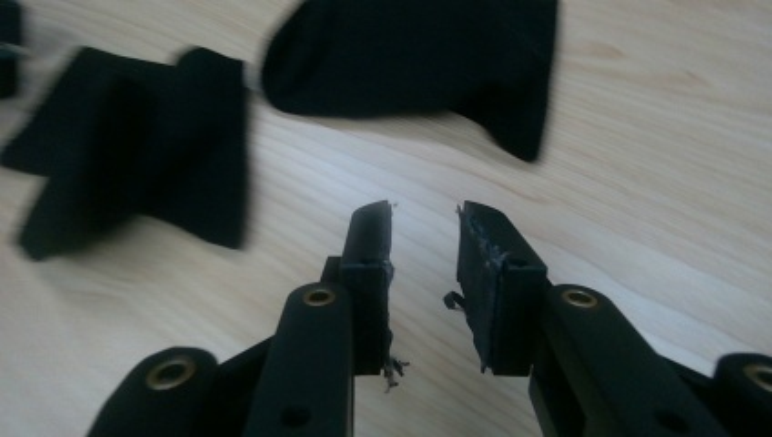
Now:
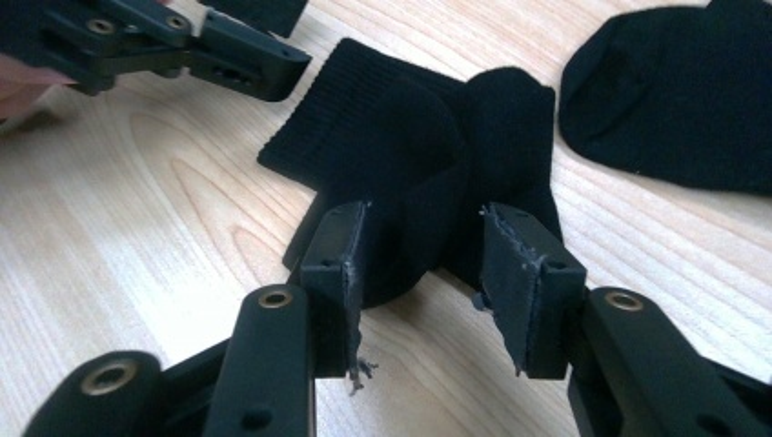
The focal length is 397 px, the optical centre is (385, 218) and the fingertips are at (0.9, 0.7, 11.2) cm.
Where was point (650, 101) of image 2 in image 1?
[329, 56]
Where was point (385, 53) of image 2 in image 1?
[124, 56]
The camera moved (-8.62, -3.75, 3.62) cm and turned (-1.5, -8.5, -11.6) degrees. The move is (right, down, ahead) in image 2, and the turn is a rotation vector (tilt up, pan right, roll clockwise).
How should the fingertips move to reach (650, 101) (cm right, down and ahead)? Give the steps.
Same point in image 1: (329, 56)
Lens distortion: small
Without the rotation = (329, 56) rotated by (1.5, 8.5, 11.6) degrees = (422, 42)
Disparity in x = 422 - 650 = -228 px
Pixels from centre = 422 - 385 = 37 px
Depth = (focal length * move right - pixels from centre * move ahead) / disparity = (397 * (-8.62) - 37 * 3.62) / (-228) = (-3422.14 - 133.94) / (-228) = -3556.08 / (-228) = 15.6 cm
Right of the camera = (x - centre x) * depth / focal length = (650 - 385) * 15.6 / 397 = 10.4 cm
Down from the camera = (y - centre y) * depth / focal length = (101 - 218) * 15.6 / 397 = -4.6 cm
From the fingertips = (right, down, depth) - fingertips = (10.4, -4.6, 15.6) - (0.9, 0.7, 11.2) = (9.5, -5.3, 4.4) cm
Is that point where the fingertips would close? no
